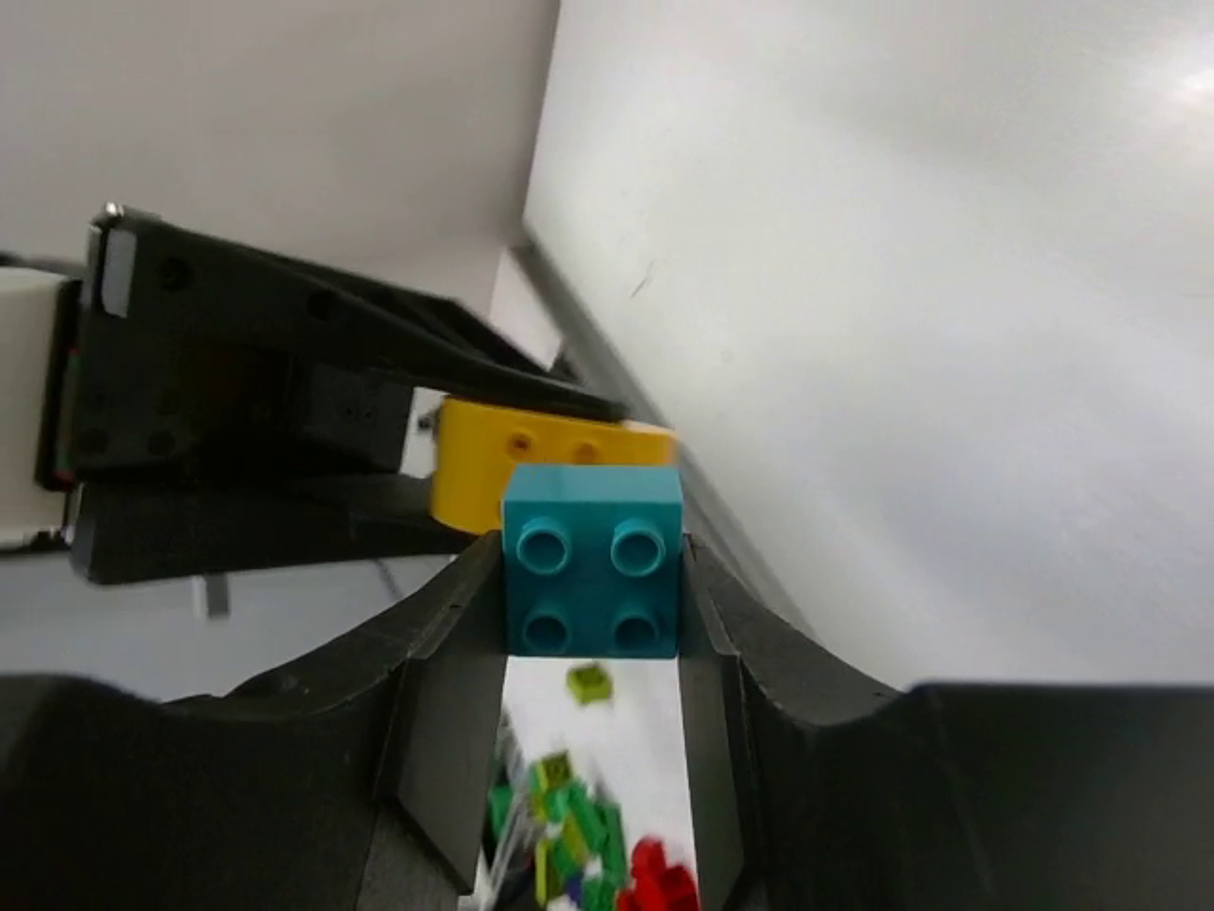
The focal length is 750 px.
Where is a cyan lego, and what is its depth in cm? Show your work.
Position in the image: (592, 532)
Endpoints: (592, 465), (592, 655)
Size in pixels = 655 − 465 = 190 px
True size ≈ 3.5 cm
Depth = focal length × true size ÷ size in pixels = 750 × 3.5 ÷ 190 = 13.8 cm
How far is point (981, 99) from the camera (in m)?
0.305
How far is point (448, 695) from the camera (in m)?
0.090
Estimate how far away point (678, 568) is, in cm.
12.9
